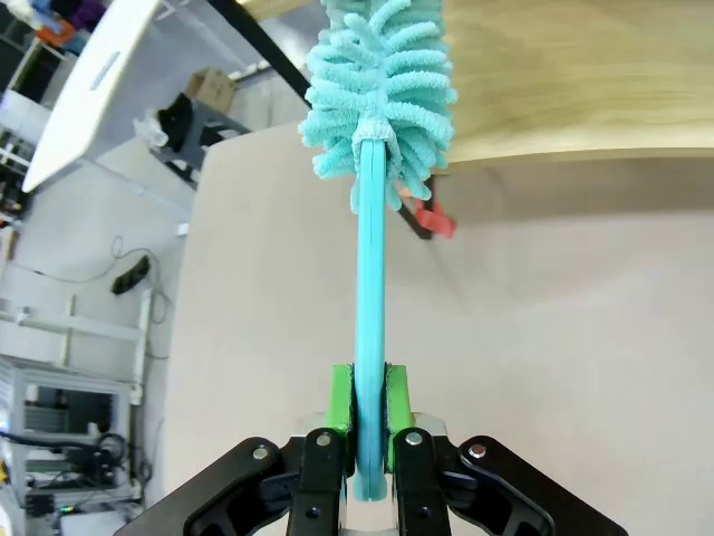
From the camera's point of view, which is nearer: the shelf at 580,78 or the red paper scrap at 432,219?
The shelf

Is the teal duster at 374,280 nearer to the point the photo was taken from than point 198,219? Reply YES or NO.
YES

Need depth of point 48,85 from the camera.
419.9 cm

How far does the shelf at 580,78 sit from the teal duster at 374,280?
25.1 cm

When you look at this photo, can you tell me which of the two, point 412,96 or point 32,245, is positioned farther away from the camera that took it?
Point 32,245

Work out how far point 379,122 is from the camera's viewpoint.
14.3 cm

